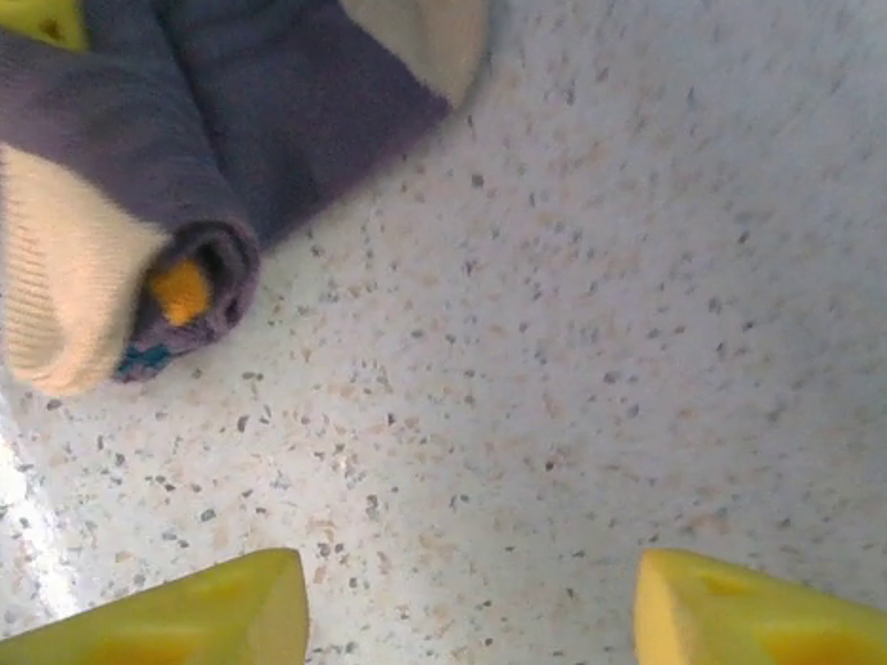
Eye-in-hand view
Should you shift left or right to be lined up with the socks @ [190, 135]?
left
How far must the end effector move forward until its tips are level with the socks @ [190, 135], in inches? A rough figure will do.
3in
